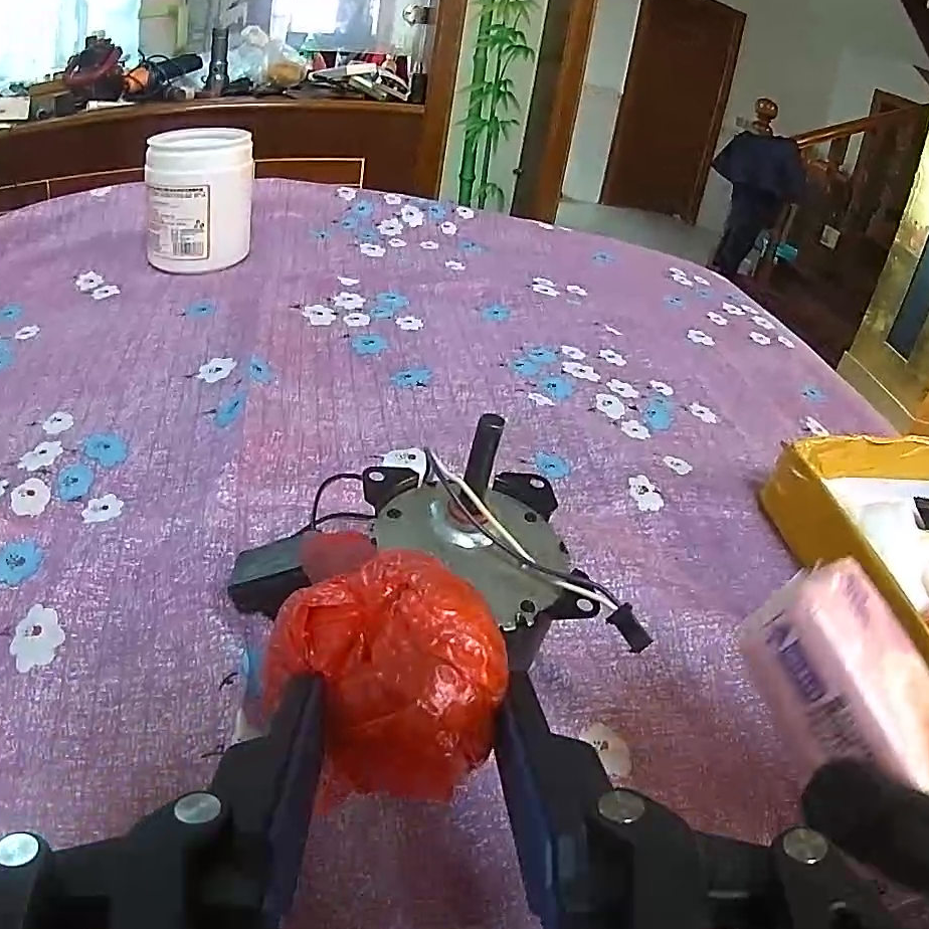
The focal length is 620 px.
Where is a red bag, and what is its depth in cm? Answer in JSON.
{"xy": [408, 651], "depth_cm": 11.0}
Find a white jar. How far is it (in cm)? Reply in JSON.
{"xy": [196, 170], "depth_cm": 38.0}
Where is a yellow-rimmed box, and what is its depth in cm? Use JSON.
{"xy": [799, 501], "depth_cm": 26.4}
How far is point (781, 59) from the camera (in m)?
3.271
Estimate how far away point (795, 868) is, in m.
0.059
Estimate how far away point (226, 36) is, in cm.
88.6
